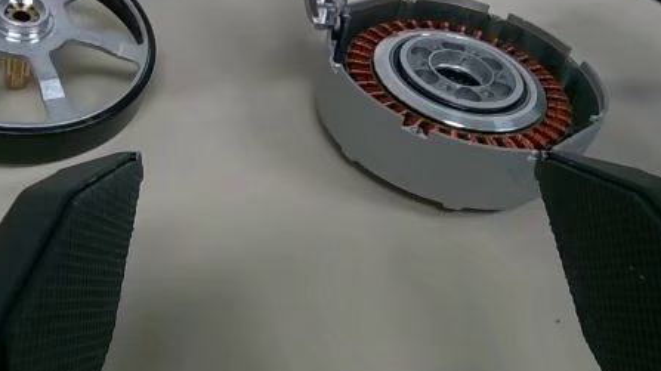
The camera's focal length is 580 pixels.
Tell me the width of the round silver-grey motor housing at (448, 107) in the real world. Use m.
Somewhere near 0.084 metres.
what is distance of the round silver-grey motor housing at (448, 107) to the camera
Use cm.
Looks like 18.0 centimetres.
